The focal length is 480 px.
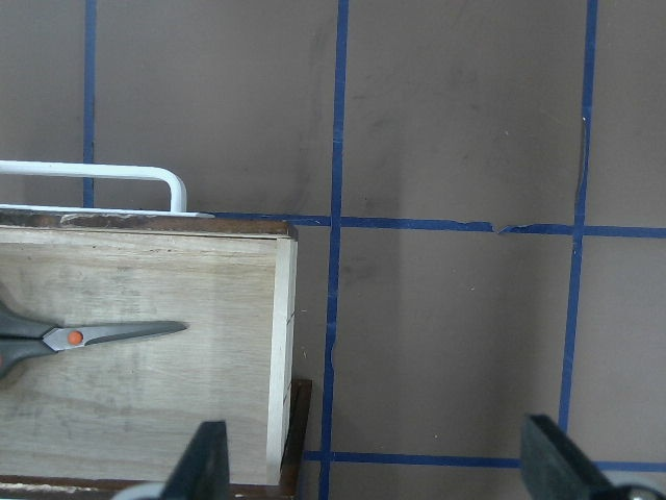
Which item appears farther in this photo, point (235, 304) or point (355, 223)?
point (355, 223)

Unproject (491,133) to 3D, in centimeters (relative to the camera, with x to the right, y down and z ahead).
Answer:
(14.8, -10.9, 46.6)

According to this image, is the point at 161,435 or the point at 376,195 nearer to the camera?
the point at 161,435

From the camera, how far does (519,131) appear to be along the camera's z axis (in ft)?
1.528

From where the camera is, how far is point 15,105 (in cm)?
46.6

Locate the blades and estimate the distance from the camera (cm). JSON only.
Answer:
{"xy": [116, 333], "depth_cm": 34.6}

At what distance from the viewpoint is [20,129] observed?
1.534 feet

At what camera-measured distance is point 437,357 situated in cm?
48.1

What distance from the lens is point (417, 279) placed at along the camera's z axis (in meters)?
0.476

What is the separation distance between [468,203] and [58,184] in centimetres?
40.2

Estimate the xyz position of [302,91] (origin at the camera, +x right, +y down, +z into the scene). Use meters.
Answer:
(-0.036, -0.150, 0.464)

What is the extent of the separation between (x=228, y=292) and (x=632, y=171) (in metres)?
0.399

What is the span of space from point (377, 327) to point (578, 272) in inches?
8.09

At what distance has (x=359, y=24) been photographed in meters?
0.459

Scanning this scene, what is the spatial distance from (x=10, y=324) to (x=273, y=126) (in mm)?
272

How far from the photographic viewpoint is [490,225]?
0.472 metres

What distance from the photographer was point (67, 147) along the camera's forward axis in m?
0.468
